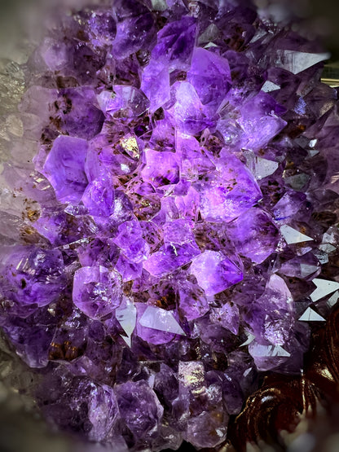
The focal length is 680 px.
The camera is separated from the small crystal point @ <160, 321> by 0.30m.
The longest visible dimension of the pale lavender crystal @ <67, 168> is 0.03m.
